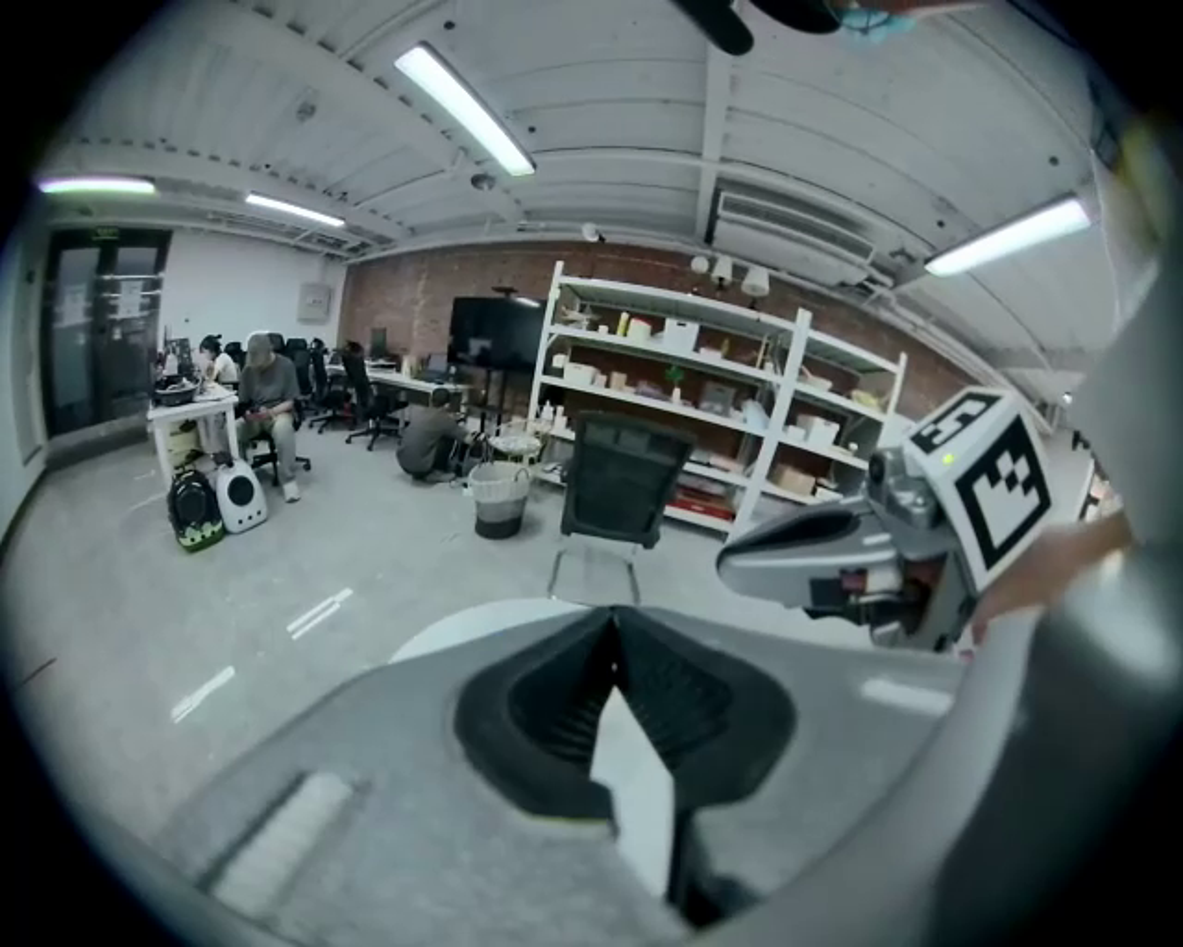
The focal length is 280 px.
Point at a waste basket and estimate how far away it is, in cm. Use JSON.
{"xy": [496, 502], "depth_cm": 160.1}
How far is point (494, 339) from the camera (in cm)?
245.8
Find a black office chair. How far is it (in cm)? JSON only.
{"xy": [620, 487], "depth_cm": 119.6}
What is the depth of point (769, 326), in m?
1.818
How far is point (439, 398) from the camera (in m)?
2.117
